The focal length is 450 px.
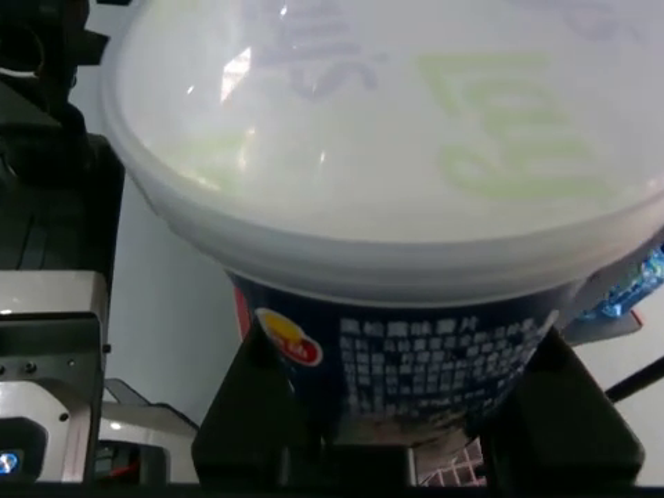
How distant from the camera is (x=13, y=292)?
440mm

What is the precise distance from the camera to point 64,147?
0.497 m

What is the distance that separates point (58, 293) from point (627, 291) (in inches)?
34.85

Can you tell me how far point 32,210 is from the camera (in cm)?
49.6

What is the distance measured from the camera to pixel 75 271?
18.50 inches

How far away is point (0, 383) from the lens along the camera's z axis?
411 millimetres

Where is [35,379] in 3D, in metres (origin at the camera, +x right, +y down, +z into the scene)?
(-0.270, 0.119, 0.425)

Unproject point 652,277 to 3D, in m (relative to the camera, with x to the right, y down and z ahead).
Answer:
(0.567, 0.050, 0.774)

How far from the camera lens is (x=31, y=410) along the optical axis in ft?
1.315

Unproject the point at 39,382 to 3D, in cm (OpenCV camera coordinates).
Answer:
(-26.4, 12.1, 42.1)

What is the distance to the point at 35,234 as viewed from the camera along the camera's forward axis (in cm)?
48.1

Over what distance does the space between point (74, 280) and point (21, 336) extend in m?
0.067

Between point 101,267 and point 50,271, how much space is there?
1.77 inches

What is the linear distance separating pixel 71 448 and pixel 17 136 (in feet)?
1.024

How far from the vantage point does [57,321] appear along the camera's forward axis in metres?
0.441

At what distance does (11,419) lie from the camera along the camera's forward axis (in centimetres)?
39.4
